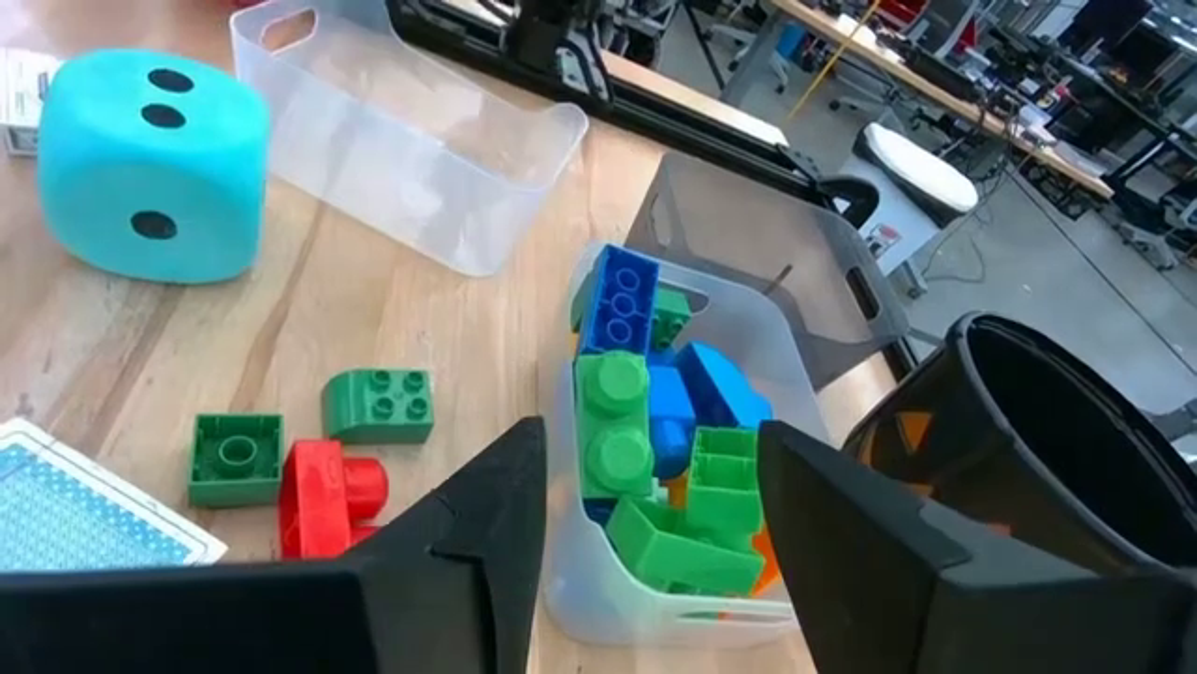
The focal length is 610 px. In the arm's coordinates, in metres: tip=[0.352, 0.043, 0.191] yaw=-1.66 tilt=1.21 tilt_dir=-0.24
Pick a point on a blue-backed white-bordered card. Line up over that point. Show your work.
Blue-backed white-bordered card: pixel (85, 497)
Going straight down, the gripper lands: below the image
Gap right in the image ~ -0.141 m
Gap up in the image ~ 0.051 m
Image right, in the arm's axes = (cos(yaw), sin(yaw)) = (cos(-1.66), sin(-1.66)) = (-0.089, -0.996)
Image up, in the arm's axes = (-sin(yaw), cos(yaw)) = (0.996, -0.089)
Move = gap right * image right + gap up * image up = -0.141 * (-0.089, -0.996) + 0.051 * (0.996, -0.089) = (0.063, 0.136) m
New position = tip + move = (0.352, 0.043) + (0.063, 0.136) = (0.415, 0.179) m
Length of the move = sqrt(0.063**2 + 0.136**2) = 0.150 m
Lined up before moving (within 0.02 m)? 0.150 >= 0.02, so no
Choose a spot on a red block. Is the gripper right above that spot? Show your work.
Red block: pixel (337, 497)
Going straight down, the gripper lands: below the image
Gap right in the image ~ -0.060 m
Gap up in the image ~ 0.063 m
Image right, in the arm's axes = (cos(yaw), sin(yaw)) = (cos(-1.66), sin(-1.66)) = (-0.089, -0.996)
Image up, in the arm's axes = (-sin(yaw), cos(yaw)) = (0.996, -0.089)
Move = gap right * image right + gap up * image up = -0.060 * (-0.089, -0.996) + 0.063 * (0.996, -0.089) = (0.068, 0.054) m
New position = tip + move = (0.352, 0.043) + (0.068, 0.054) = (0.420, 0.097) m
Length of the move = sqrt(0.068**2 + 0.054**2) = 0.087 m
Lined up (within 0.02 m)? 0.087 >= 0.02, so no
